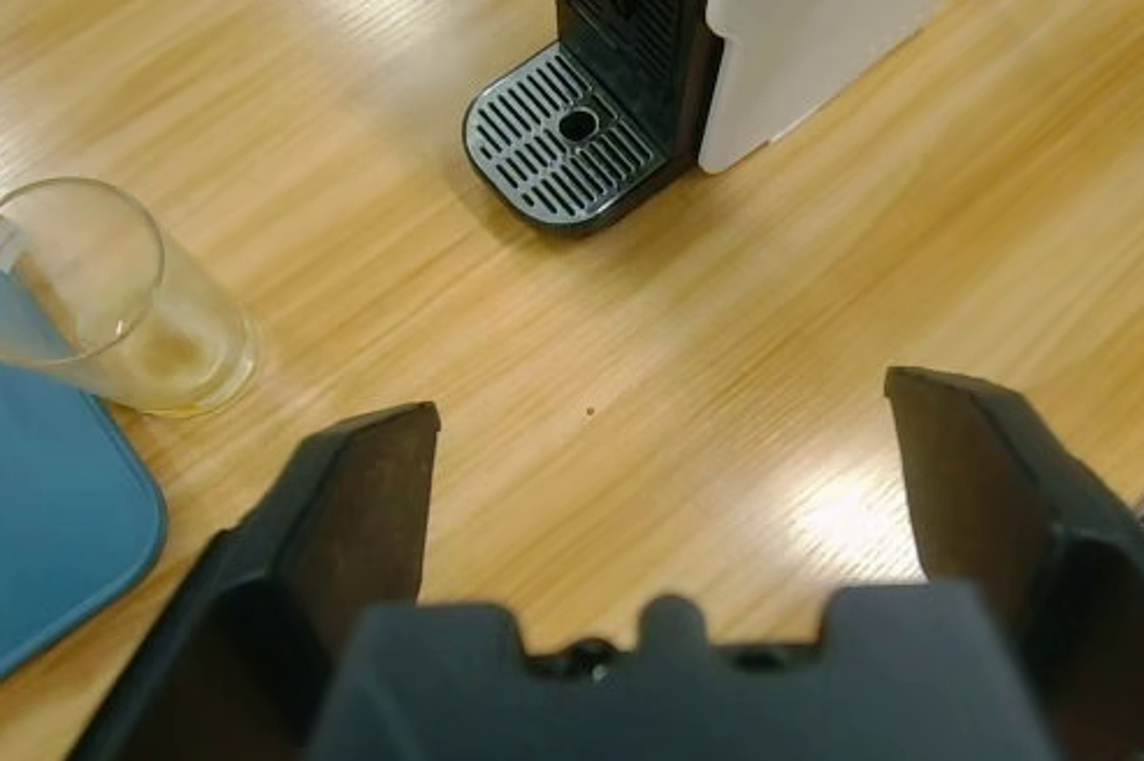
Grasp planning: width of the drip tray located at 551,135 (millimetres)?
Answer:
around 87 millimeters
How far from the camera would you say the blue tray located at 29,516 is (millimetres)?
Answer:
around 297 millimeters
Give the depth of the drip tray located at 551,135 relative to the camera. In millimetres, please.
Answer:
around 331 millimeters
